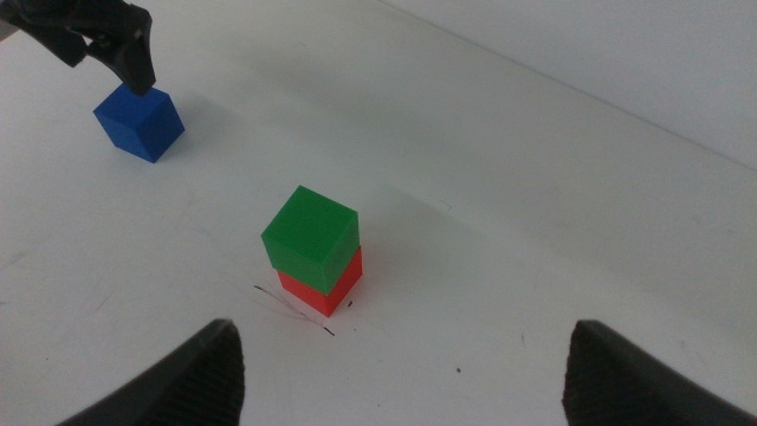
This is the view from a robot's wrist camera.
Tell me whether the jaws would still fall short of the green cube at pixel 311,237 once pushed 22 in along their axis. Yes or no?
no

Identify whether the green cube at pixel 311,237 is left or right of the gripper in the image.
left

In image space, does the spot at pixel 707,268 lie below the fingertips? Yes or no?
no

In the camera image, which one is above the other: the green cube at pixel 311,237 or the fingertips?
the green cube at pixel 311,237

